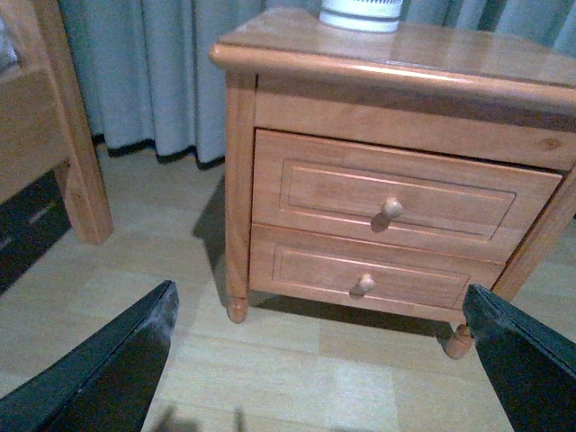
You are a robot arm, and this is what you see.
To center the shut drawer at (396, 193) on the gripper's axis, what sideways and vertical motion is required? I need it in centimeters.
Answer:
13.0 centimeters to the right, then 12.8 centimeters down
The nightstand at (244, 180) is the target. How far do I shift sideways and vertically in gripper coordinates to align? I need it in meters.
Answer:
0.065 meters to the left, then 0.121 meters down
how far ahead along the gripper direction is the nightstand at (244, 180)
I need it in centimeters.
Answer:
35.9 centimeters
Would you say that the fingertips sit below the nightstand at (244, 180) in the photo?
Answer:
yes
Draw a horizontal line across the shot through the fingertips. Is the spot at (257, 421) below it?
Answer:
yes
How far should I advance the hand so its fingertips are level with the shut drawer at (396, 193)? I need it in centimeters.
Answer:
33.6 centimeters
